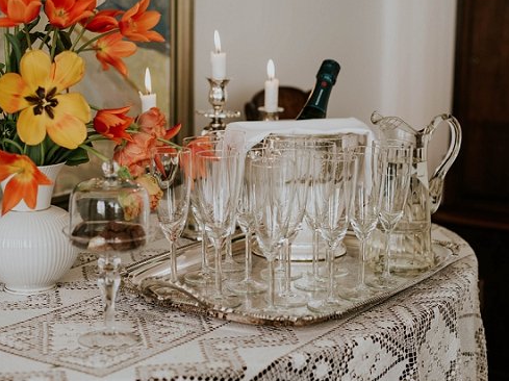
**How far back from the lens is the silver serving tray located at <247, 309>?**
approximately 1.782m

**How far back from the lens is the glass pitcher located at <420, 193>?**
approximately 2.015m

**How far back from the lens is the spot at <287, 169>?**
approximately 1.790m

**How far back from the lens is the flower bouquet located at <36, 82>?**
approximately 1.764m

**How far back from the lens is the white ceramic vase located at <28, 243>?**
approximately 1.871m

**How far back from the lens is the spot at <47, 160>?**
approximately 1.912m

